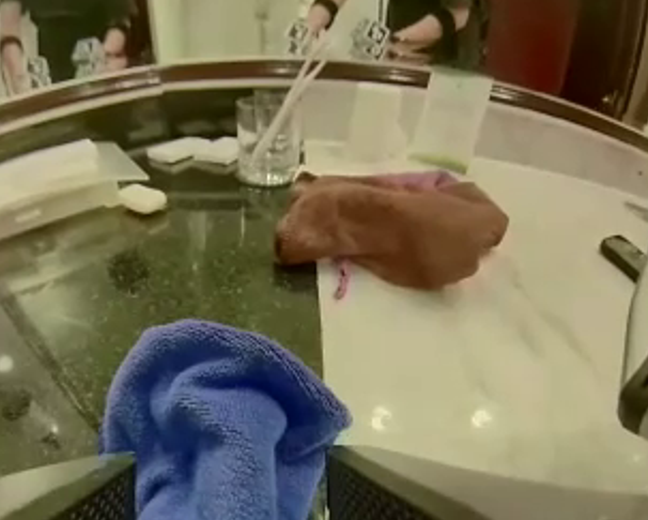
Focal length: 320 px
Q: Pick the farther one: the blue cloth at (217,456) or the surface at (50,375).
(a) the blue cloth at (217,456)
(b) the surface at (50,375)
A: b
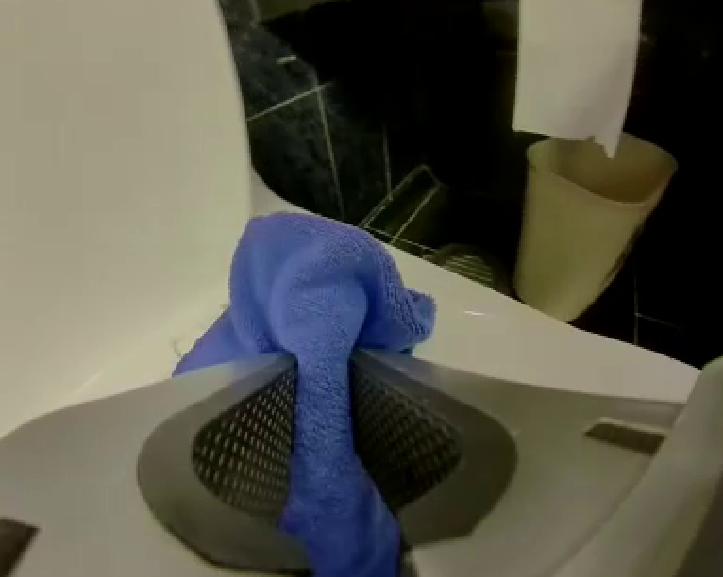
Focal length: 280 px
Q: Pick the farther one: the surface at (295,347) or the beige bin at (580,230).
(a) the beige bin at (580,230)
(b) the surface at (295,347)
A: a
